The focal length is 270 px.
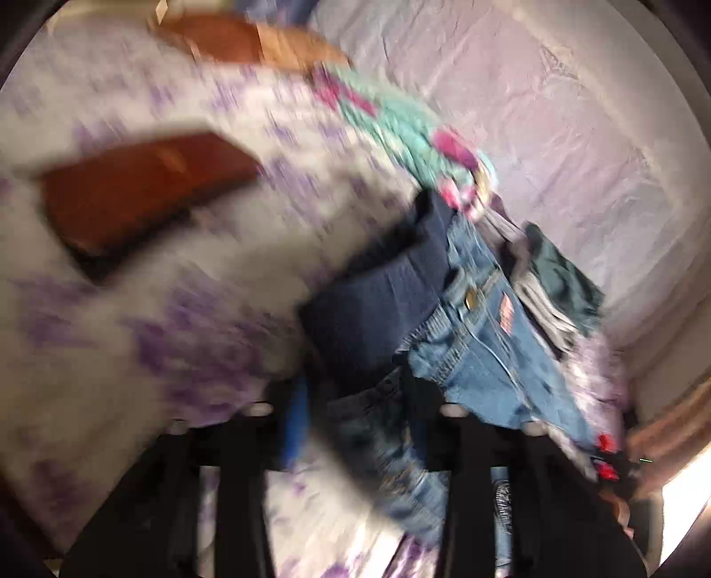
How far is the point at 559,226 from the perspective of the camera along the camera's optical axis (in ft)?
2.21

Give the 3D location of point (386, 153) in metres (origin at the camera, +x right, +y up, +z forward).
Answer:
(0.058, 0.243, 0.435)

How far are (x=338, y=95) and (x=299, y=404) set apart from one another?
0.56 m

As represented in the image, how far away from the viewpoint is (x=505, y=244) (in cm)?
60.8

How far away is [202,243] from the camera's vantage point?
0.405ft

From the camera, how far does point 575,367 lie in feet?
1.81

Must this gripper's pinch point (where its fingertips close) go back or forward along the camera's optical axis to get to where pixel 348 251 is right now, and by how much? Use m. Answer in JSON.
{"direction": "forward", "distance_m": 0.070}

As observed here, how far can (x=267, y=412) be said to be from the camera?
7.8 centimetres

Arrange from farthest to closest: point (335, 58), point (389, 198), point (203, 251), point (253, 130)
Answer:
1. point (335, 58)
2. point (389, 198)
3. point (253, 130)
4. point (203, 251)

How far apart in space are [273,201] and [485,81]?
832 mm

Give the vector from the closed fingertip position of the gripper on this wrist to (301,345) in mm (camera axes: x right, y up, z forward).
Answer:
(-25, 9, -2)

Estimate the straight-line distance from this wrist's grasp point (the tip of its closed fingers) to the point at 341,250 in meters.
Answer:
0.09

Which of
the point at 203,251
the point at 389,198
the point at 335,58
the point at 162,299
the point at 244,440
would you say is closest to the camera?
the point at 244,440

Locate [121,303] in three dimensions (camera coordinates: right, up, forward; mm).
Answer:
(-90, -5, 79)

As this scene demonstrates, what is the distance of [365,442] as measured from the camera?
0.10m

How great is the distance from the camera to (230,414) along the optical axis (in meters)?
0.09

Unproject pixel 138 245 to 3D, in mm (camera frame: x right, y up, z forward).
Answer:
(-97, 21, 95)

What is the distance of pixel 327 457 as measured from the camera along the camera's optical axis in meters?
0.10

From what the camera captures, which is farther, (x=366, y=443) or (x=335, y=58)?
(x=335, y=58)

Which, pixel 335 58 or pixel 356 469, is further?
pixel 335 58

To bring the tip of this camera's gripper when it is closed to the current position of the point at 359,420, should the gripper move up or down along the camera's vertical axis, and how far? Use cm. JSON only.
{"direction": "down", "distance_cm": 1.9}

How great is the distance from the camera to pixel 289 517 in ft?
0.24

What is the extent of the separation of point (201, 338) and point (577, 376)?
0.84 metres

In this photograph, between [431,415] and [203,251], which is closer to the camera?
[431,415]

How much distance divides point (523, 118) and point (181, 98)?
86.8 cm

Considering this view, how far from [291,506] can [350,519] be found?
1.12 inches

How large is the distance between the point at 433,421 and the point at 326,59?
774mm
